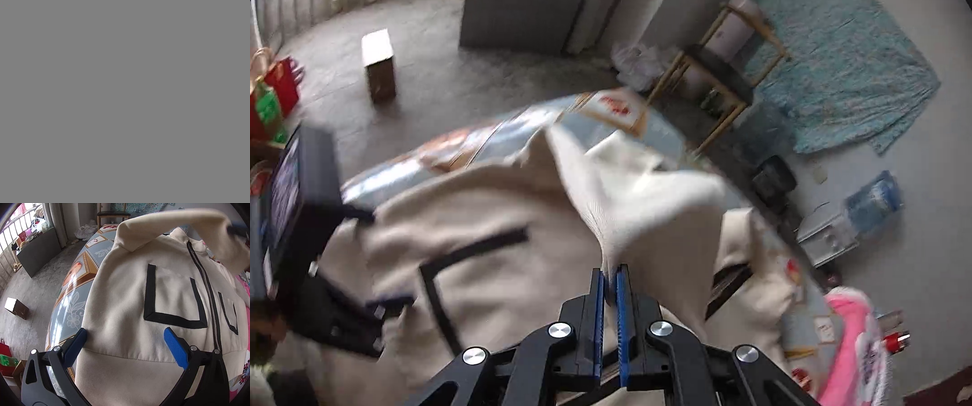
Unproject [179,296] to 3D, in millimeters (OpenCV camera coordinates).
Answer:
(92, -11, 148)

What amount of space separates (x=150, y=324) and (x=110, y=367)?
75 mm

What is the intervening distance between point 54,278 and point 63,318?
3.006ft

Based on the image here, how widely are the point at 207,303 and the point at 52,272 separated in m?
1.201

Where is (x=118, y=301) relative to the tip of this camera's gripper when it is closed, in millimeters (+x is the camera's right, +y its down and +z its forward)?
(-10, -37, 5)

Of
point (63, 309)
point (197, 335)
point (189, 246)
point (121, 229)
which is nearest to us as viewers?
point (197, 335)

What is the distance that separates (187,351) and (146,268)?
0.157 metres

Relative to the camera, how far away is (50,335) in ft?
0.400

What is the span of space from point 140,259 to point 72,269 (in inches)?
6.26

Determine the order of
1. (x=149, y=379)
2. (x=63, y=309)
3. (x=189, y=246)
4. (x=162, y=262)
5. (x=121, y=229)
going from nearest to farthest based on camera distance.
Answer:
1. (x=149, y=379)
2. (x=63, y=309)
3. (x=121, y=229)
4. (x=162, y=262)
5. (x=189, y=246)

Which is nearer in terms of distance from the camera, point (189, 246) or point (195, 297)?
point (195, 297)

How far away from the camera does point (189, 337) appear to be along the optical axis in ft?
0.370

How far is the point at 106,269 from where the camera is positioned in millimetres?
161

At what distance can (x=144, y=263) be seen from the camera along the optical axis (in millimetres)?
186

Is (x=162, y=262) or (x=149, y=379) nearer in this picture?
(x=149, y=379)

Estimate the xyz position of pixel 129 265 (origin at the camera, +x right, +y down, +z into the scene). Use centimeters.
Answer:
(0.7, -7.1, 17.7)

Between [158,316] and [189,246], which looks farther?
[189,246]

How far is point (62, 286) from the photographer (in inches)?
7.03

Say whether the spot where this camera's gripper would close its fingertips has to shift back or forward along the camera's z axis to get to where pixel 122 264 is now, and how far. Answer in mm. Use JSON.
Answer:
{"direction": "forward", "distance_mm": 46}

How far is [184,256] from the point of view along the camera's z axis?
0.241 meters

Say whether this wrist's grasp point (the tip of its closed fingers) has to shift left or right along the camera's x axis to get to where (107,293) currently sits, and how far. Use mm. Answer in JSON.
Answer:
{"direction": "left", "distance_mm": 27}

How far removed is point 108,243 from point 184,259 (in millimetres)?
230

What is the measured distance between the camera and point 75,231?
99.1 cm

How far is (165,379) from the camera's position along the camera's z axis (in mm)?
86

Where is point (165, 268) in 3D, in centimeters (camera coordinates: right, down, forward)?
(8.6, -7.4, 18.6)

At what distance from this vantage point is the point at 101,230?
0.307 metres

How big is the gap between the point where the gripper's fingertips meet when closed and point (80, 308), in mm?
73
